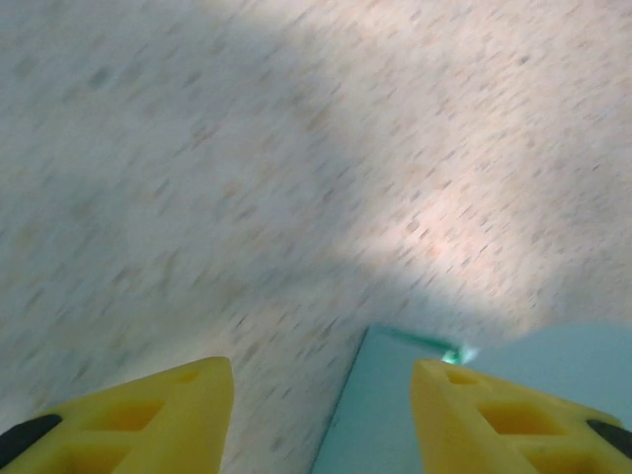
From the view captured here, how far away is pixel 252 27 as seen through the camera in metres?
0.121

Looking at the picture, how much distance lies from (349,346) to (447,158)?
0.309ft

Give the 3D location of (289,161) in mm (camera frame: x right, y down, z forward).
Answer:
(-9, -25, 130)

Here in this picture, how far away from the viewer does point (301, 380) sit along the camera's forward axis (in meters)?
0.136

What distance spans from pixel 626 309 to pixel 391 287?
249 millimetres

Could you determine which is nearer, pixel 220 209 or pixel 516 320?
pixel 220 209

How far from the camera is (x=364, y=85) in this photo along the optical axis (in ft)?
0.481

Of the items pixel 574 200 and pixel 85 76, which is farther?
pixel 574 200

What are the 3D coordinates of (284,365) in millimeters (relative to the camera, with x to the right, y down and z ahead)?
(-11, 45, 132)

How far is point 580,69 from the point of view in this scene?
0.238 metres

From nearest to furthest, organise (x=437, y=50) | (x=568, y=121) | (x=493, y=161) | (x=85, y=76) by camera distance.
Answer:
(x=85, y=76), (x=437, y=50), (x=493, y=161), (x=568, y=121)

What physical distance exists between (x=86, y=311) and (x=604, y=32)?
0.334 m

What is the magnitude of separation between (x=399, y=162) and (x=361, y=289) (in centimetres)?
5.4

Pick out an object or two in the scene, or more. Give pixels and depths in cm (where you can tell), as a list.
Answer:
- box [375,425]
- table [247,178]: 12.2 cm

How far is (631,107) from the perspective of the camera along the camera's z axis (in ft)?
0.924

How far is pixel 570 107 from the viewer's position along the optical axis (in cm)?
23.3

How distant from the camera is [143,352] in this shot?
0.353ft

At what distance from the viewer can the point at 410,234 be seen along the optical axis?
0.163 meters
